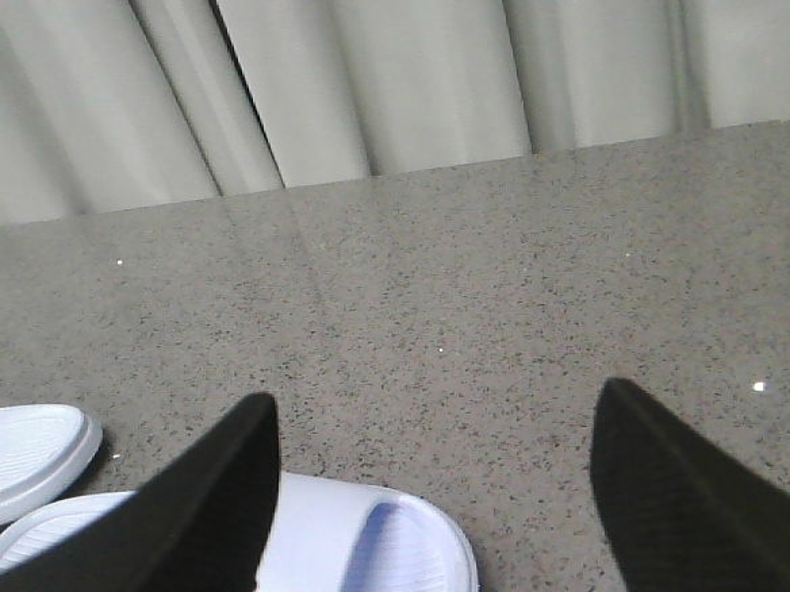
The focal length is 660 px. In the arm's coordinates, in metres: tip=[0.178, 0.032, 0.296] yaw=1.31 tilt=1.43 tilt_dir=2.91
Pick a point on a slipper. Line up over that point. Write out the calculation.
Slipper: pixel (367, 538)
Where the gripper would land: below the picture
Error right in the picture ≈ -0.063 m
Error up in the picture ≈ 0.103 m
Picture right, in the arm's axes = (cos(yaw), sin(yaw)) = (cos(1.31), sin(1.31)) = (0.258, 0.966)
Picture up, in the arm's axes = (-sin(yaw), cos(yaw)) = (-0.966, 0.258)
Move = error right × picture right + error up × picture up = -0.063 × (0.258, 0.966) + 0.103 × (-0.966, 0.258) = (-0.116, -0.034) m
Target = tip + move = (0.178, 0.032) + (-0.116, -0.034) = (0.062, -0.002) m
Length of the move = √((-0.116)² + (-0.034)²) = 0.121 m
Lined up to begin with (within 0.02 m)? 0.121 ≥ 0.02, so no
